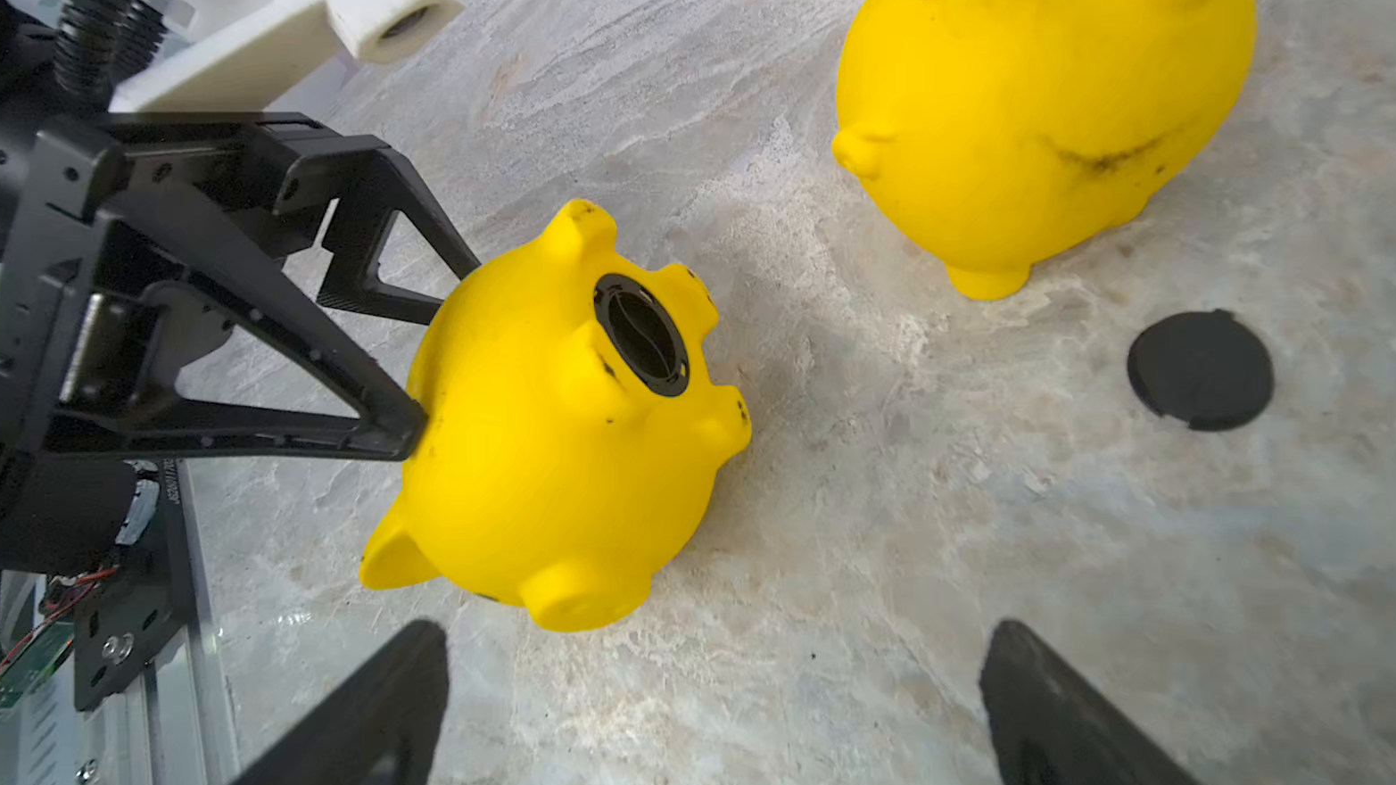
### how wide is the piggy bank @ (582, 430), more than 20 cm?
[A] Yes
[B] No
[B]

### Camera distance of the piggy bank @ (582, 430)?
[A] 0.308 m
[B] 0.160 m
[B]

